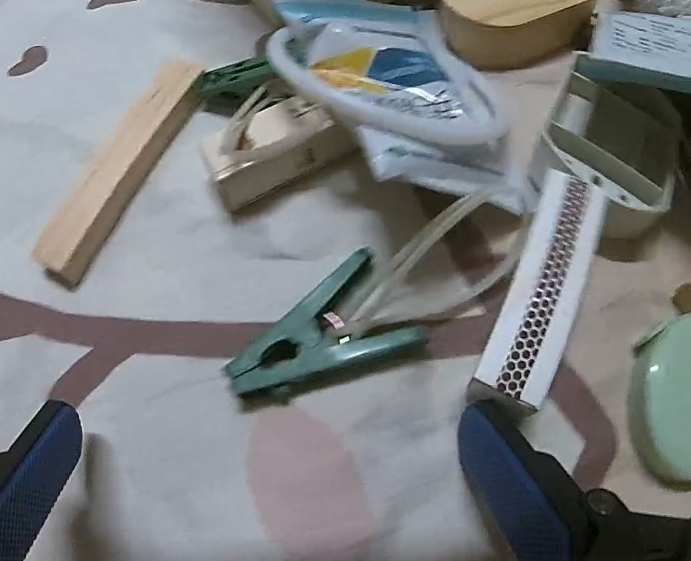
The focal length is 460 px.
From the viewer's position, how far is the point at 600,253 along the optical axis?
0.128 meters

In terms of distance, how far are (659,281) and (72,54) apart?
0.269 meters

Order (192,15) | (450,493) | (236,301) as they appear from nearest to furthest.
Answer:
(450,493) → (236,301) → (192,15)

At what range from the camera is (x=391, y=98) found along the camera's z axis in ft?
0.414

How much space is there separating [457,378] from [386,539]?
0.045 meters

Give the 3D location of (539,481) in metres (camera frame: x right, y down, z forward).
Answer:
(0.039, 0.038, 0.077)

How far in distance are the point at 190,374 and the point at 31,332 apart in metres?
0.060

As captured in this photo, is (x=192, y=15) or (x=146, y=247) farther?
(x=192, y=15)

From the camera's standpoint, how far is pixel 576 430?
11.0cm

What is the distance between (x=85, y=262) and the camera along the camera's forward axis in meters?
0.133

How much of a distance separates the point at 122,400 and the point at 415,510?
8.6 centimetres

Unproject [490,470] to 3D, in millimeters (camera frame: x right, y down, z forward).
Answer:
(34, 42, 94)

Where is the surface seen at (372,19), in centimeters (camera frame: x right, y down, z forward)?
(1.2, -8.8, 13.7)

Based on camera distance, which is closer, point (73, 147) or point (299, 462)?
point (299, 462)

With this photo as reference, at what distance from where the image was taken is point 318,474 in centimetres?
10.8

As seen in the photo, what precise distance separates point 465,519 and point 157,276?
4.47 inches

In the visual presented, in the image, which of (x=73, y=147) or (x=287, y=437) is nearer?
(x=287, y=437)

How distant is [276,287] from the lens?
0.424 ft

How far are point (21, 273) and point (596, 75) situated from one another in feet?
0.708

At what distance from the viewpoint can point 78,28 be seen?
187 mm

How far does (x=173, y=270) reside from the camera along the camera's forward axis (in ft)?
0.436

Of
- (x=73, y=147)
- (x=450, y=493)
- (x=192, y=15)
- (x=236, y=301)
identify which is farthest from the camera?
(x=192, y=15)

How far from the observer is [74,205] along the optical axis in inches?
5.26
